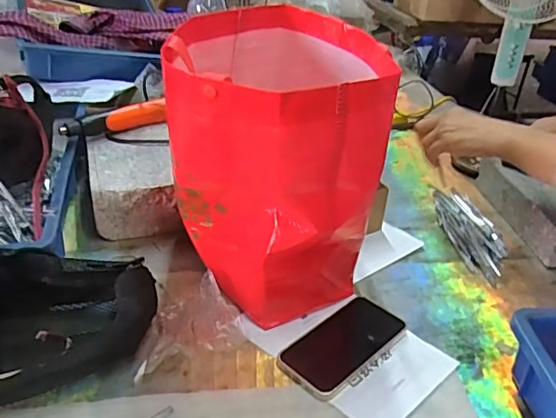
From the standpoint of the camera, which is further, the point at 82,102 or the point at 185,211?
the point at 82,102

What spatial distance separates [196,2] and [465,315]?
0.844m

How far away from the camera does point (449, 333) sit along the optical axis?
59.0 cm

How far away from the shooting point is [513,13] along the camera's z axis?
125.9cm

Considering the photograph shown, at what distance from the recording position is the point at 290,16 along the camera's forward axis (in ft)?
2.018

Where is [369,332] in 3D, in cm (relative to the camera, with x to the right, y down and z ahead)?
(10.3, 13.8, 58.5)

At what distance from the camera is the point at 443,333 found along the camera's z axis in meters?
0.587

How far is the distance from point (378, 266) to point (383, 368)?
16.7 cm

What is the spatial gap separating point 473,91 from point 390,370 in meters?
1.745

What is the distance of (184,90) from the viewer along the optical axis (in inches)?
18.57

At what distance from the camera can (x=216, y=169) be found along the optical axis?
0.504 metres

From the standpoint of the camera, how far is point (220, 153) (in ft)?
1.595

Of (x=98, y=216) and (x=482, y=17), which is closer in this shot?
(x=98, y=216)

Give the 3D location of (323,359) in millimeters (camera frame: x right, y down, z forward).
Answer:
(48, 158, 548)

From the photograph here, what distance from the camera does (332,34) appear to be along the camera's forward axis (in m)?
0.598

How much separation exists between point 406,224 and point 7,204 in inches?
20.85

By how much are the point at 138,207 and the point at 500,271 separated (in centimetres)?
48.3

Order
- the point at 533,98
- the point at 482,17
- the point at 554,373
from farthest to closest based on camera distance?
1. the point at 533,98
2. the point at 482,17
3. the point at 554,373

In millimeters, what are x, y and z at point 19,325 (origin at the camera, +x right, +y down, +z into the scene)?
(-266, 120, 539)

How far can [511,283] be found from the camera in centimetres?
66.6

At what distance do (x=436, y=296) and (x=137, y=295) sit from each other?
35.7 cm

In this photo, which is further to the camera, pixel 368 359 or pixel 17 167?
pixel 17 167

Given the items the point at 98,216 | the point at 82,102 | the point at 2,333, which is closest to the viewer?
the point at 2,333
